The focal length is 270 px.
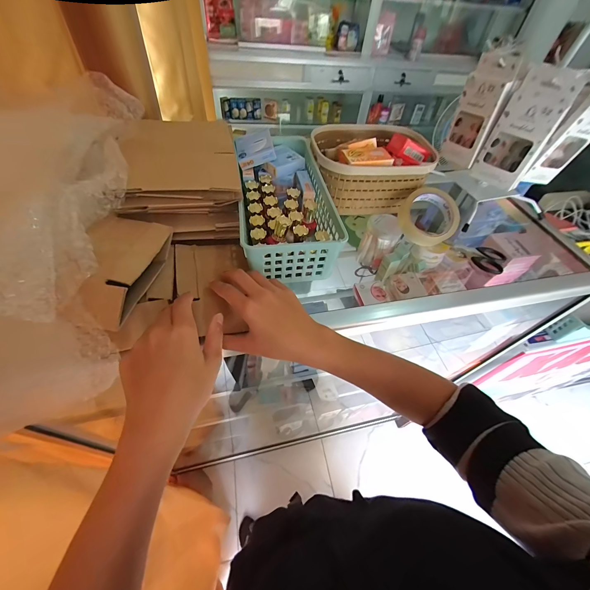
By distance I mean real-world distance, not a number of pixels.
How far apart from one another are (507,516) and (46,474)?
1.616 feet

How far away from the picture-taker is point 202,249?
382 mm

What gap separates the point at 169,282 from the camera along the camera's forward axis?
330 millimetres

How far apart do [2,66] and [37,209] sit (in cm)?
30.3

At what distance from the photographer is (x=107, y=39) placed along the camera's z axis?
0.463m

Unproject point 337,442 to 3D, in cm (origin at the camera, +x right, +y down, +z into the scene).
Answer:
(19.0, 65.9, 119.9)

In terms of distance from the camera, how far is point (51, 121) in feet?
1.274

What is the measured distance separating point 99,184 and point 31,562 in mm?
386

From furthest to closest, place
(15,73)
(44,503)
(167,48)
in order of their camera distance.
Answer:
(167,48) → (15,73) → (44,503)

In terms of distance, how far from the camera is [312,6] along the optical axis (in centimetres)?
148.9

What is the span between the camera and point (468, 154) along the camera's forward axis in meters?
0.451

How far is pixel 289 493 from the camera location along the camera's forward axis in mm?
1082

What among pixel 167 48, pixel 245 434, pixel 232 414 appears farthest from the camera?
pixel 232 414

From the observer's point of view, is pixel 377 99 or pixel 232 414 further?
pixel 377 99

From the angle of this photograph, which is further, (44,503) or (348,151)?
(348,151)

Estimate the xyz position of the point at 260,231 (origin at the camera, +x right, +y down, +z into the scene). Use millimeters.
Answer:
(-48, -89, 377)

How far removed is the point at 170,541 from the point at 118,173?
829mm

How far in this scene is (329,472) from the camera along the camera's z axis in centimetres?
113.7

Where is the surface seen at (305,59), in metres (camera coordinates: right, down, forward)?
(0.055, -1.228, 1.398)

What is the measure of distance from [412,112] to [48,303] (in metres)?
2.162

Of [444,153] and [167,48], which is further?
[167,48]

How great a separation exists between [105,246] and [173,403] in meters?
0.202

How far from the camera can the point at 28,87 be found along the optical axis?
0.406 metres
